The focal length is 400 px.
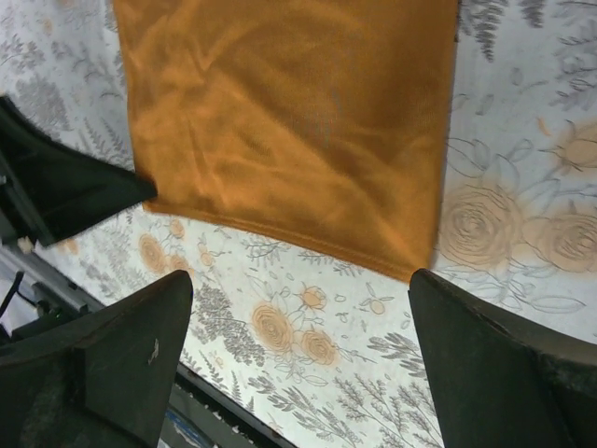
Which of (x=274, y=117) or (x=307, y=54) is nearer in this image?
(x=307, y=54)

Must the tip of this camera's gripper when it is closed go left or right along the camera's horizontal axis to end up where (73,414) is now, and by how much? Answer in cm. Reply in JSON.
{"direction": "left", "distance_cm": 4.2}

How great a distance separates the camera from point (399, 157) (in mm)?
197

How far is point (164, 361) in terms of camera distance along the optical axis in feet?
0.394

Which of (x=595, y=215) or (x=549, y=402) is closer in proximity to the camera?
(x=549, y=402)

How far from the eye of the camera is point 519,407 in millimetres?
74

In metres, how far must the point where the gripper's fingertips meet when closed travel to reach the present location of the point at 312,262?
0.109

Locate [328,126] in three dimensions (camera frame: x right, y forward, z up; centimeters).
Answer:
(1.6, 21.6, 5.2)

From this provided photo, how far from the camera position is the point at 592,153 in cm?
15.3

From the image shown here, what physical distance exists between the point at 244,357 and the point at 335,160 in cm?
19.9

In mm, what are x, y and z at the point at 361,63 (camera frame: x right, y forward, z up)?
(30, 194, 77)

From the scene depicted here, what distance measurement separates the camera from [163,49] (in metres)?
0.274

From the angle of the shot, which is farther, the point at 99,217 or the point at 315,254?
the point at 99,217

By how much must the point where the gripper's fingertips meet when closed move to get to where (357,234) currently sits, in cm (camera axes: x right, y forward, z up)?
(3.3, 7.7, 1.4)

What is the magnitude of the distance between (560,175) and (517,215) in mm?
24

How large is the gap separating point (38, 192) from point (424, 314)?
266 millimetres

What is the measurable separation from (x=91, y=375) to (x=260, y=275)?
0.699 ft

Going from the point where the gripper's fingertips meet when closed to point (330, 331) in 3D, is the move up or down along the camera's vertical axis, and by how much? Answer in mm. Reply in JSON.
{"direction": "down", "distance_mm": 52}

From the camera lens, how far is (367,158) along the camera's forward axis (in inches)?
8.17

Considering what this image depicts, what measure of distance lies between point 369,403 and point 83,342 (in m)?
0.226

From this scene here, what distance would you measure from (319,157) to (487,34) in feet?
0.326

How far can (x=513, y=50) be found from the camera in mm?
158

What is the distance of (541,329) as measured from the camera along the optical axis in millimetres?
89

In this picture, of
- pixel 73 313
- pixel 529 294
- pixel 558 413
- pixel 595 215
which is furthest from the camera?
pixel 73 313

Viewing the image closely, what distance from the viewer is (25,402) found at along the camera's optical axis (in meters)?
0.061

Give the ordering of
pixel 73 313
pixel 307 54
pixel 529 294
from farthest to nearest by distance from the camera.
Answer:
pixel 73 313 → pixel 307 54 → pixel 529 294

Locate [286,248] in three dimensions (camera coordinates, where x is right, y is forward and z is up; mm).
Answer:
(-8, 268, -16)
